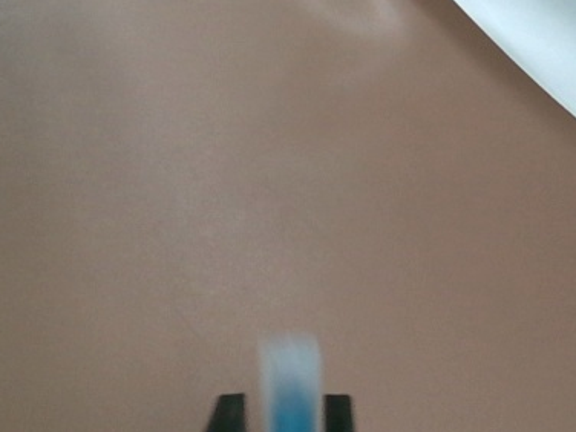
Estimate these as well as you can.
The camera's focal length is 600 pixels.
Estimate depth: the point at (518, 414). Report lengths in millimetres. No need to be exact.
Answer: roughly 314 mm
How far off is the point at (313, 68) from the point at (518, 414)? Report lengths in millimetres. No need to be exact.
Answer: roughly 346 mm
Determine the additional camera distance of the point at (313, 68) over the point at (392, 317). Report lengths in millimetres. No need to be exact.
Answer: roughly 178 mm
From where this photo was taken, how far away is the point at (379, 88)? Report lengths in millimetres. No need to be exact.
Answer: roughly 509 mm
